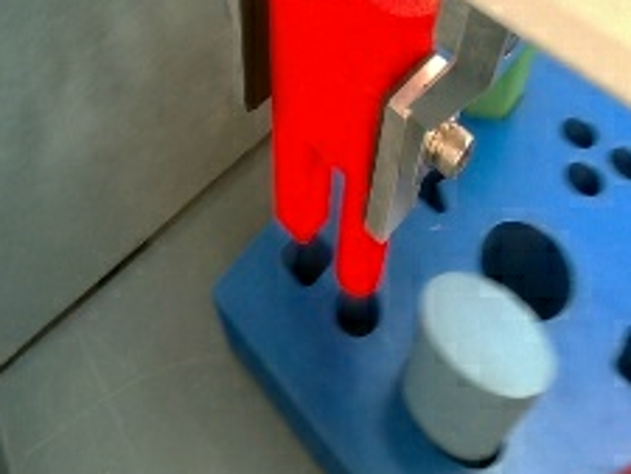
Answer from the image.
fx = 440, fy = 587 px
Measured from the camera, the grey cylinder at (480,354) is 14 cm away.
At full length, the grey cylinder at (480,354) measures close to 6 cm.
